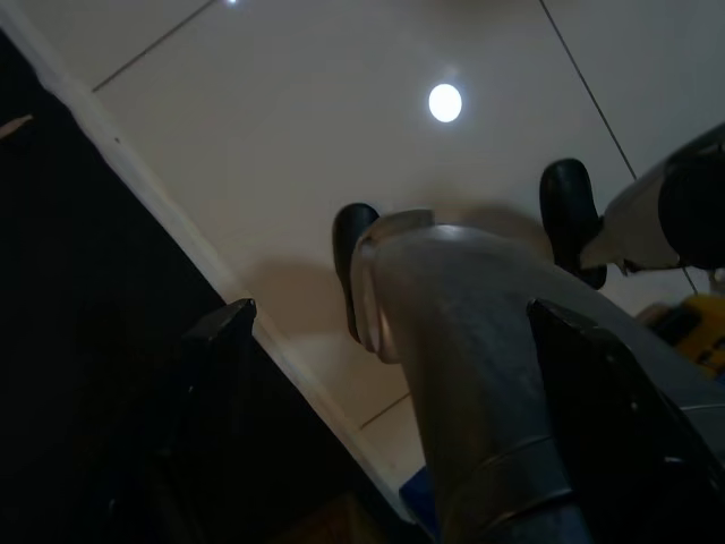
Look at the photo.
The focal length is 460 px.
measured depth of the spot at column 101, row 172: 23 inches
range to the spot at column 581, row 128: 25 inches
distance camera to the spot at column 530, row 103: 24 inches
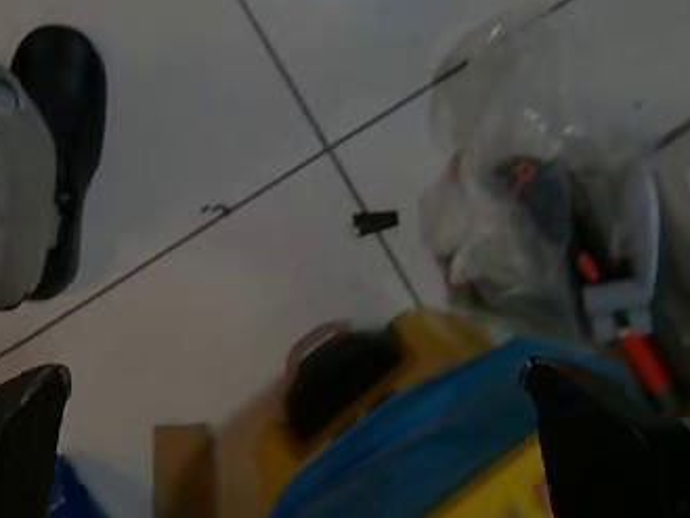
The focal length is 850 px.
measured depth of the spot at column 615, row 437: 4 inches
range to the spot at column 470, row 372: 19 inches
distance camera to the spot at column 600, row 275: 24 inches
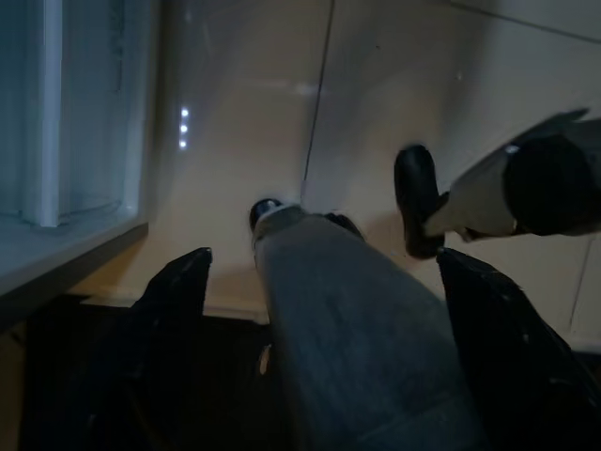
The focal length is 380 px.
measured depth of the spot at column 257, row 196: 25 inches
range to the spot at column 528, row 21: 25 inches
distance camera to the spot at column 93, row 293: 24 inches
